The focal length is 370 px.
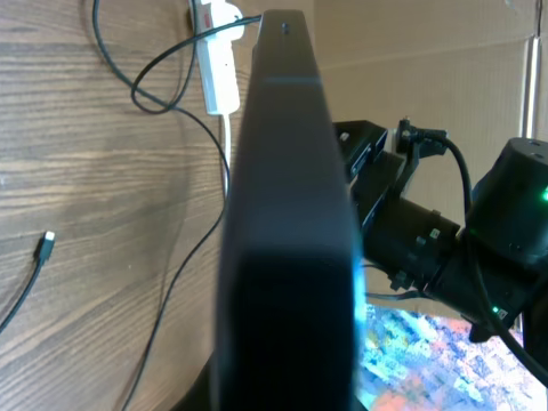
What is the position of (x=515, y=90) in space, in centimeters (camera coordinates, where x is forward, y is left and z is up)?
(75.0, -48.0, 22.8)

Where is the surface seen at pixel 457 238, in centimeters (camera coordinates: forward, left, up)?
(26.5, -12.9, -2.3)

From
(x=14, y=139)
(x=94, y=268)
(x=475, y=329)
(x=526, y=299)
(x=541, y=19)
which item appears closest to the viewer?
(x=526, y=299)

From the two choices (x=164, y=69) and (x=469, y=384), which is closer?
(x=164, y=69)

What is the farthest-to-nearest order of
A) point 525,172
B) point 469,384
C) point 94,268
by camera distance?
point 469,384 > point 94,268 > point 525,172

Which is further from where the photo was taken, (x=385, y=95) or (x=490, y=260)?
(x=385, y=95)

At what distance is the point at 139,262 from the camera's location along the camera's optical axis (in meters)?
0.460

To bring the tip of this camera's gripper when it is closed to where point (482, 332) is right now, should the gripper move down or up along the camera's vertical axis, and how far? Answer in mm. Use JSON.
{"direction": "down", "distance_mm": 54}

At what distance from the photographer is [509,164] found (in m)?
0.227

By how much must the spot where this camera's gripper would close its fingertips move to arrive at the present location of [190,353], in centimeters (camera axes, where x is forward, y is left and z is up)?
(45.4, 12.1, -18.7)

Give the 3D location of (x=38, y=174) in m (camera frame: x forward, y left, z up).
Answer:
(0.348, 0.227, 0.030)

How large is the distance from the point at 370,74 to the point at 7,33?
73.8 centimetres

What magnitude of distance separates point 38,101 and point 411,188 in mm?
760

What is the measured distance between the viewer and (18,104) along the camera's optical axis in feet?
1.083

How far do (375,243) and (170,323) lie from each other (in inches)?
13.83

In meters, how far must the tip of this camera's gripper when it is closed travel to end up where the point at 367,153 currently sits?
0.194

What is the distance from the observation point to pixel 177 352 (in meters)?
0.527

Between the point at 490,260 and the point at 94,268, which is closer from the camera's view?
the point at 490,260

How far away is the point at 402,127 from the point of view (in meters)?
0.316

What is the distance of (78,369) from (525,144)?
456 millimetres

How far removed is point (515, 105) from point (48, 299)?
86.2cm

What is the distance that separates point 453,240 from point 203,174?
0.387 meters

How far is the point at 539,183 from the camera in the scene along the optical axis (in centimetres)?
21.4

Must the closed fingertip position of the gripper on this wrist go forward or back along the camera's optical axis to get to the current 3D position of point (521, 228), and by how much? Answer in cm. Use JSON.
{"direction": "forward", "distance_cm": 12.9}

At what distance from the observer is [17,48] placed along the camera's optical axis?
0.327 metres

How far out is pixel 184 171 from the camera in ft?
1.724

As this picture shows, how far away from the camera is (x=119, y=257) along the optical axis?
1.422ft
